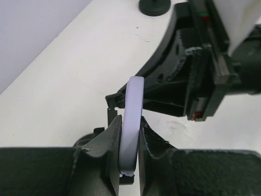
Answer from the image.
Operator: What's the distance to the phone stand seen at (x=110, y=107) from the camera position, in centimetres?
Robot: 20.1
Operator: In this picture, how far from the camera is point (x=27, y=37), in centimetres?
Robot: 45.6
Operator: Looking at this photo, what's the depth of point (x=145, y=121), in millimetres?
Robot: 127
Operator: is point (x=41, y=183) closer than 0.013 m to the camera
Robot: no
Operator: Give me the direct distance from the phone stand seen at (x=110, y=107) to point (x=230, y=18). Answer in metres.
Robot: 0.147
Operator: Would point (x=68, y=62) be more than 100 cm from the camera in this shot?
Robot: no
